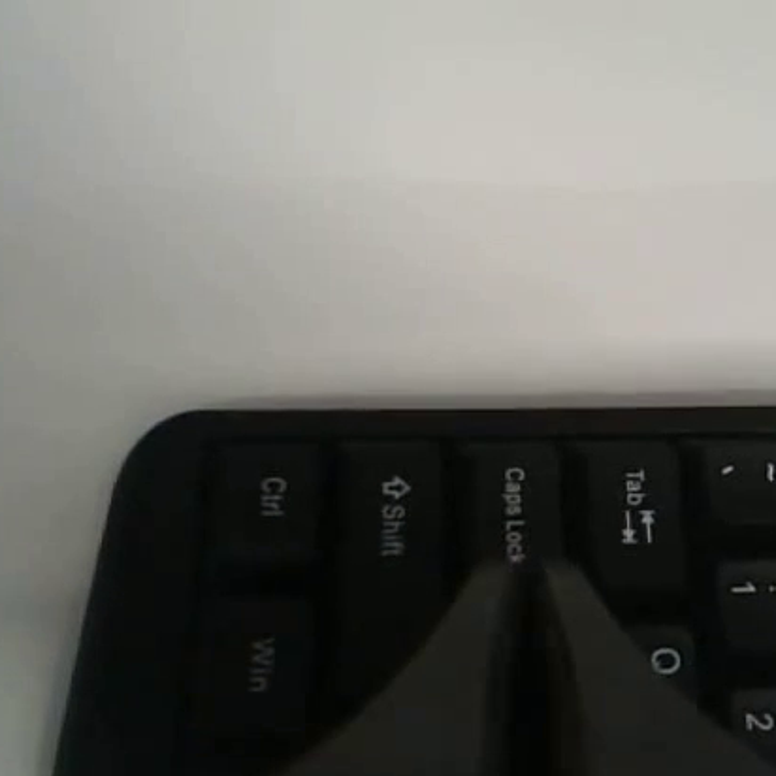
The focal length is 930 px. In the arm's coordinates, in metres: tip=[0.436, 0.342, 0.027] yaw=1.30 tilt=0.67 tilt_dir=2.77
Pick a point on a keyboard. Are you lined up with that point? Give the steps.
Keyboard: at (289, 507)
Spot straight below the gripper: (502, 681)
Gap right in the image ~ -0.035 m
Gap up in the image ~ 0.025 m
Image right, in the arm's axes = (cos(yaw), sin(yaw)) = (cos(1.30), sin(1.30)) = (0.267, 0.964)
Image up, in the arm's axes = (-sin(yaw), cos(yaw)) = (-0.964, 0.267)
Move = gap right * image right + gap up * image up = -0.035 * (0.267, 0.964) + 0.025 * (-0.964, 0.267) = (-0.033, -0.027) m
Goal = tip + move = (0.436, 0.342) + (-0.033, -0.027) = (0.403, 0.315) m
Length of the move = sqrt((-0.033)**2 + (-0.027)**2) = 0.043 m
Lined up (within 0.02 m)? 0.043 >= 0.02, so no
